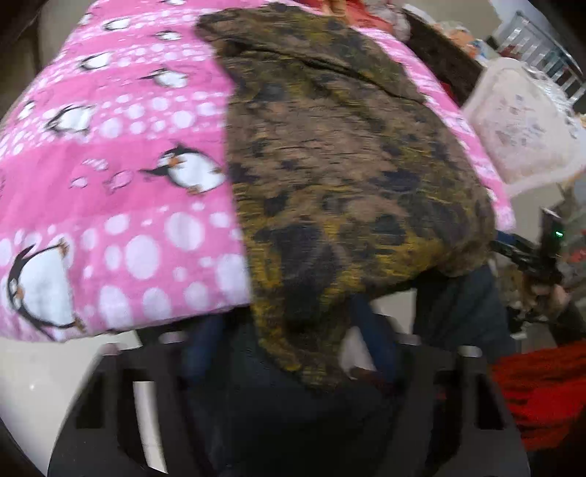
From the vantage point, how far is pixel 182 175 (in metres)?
0.12

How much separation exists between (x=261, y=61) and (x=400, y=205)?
0.711 feet

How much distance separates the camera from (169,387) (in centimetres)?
5.1

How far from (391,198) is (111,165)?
0.21 meters

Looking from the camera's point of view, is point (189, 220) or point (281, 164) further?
point (281, 164)

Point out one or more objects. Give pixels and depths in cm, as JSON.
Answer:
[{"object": "pink blanket", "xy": [110, 183], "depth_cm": 9.9}]

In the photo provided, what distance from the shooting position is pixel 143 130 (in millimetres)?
126

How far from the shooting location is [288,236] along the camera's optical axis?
0.426 feet

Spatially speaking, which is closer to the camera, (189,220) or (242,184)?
(189,220)

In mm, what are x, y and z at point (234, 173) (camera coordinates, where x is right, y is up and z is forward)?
(-36, 43, 140)

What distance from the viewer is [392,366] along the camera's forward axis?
0.07 metres

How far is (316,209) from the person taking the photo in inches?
5.68

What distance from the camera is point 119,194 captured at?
0.327 ft

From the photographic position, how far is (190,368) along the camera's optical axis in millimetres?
67

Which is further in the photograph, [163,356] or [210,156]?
[210,156]

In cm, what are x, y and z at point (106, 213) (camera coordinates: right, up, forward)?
(-10.0, 1.4, 9.2)

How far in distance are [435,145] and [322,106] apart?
19.0 cm

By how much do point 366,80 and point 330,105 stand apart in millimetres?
145
